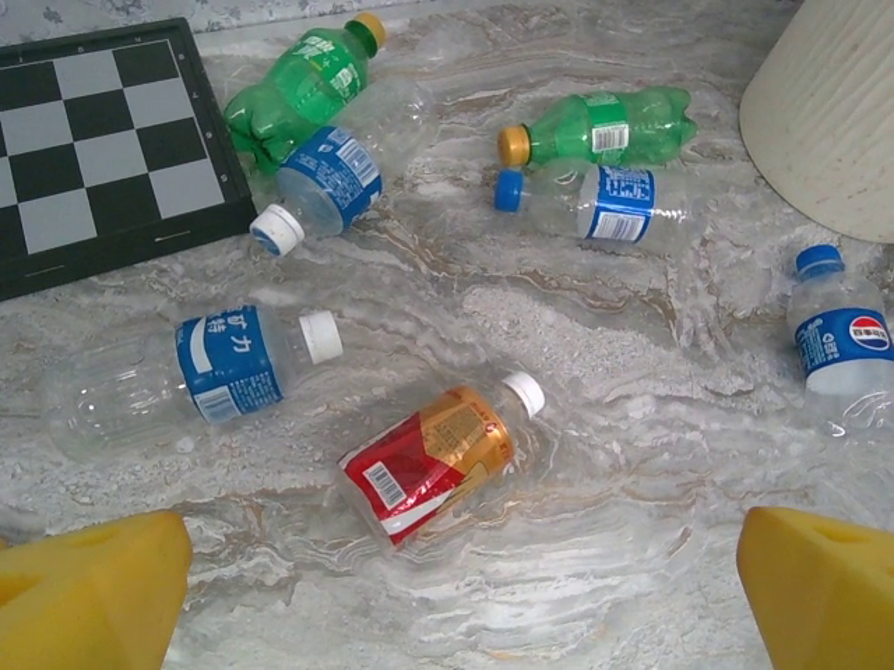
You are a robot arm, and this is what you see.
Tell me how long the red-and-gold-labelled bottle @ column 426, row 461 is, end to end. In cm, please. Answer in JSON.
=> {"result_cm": 13.3}
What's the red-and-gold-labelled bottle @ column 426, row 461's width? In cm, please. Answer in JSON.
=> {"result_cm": 5.3}
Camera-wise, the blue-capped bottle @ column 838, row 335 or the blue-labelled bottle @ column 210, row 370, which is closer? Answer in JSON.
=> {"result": "blue-labelled bottle"}
